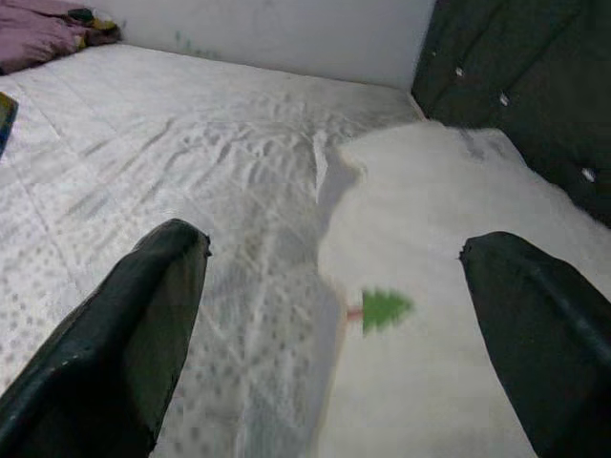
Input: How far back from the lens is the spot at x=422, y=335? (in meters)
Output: about 0.290 meters
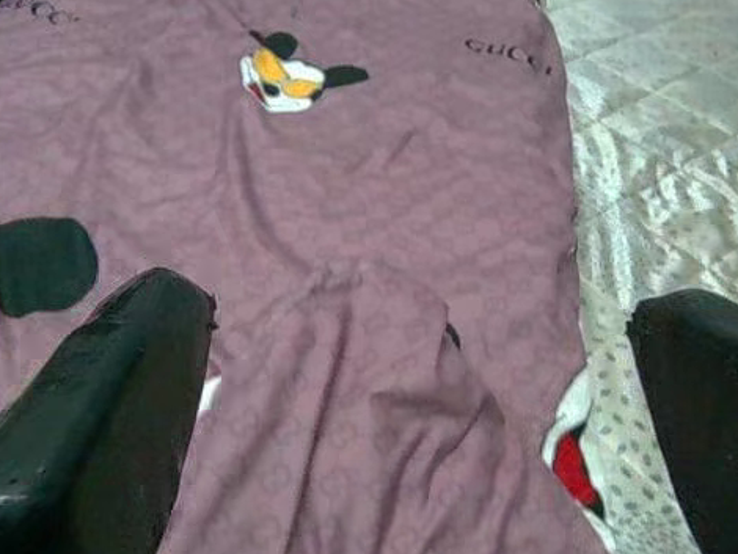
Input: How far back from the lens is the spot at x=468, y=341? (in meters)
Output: about 0.440 meters
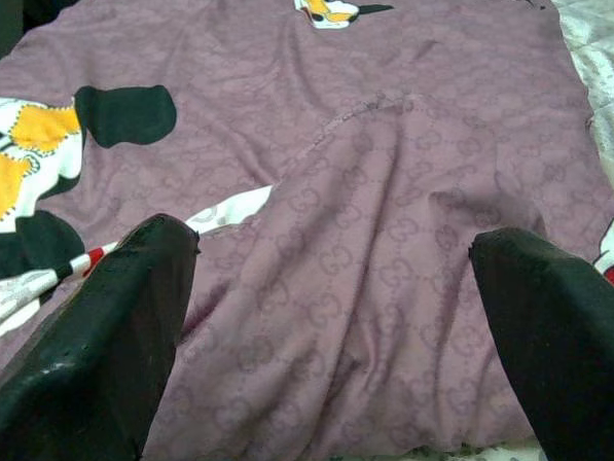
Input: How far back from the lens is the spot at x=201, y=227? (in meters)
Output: about 0.231 meters
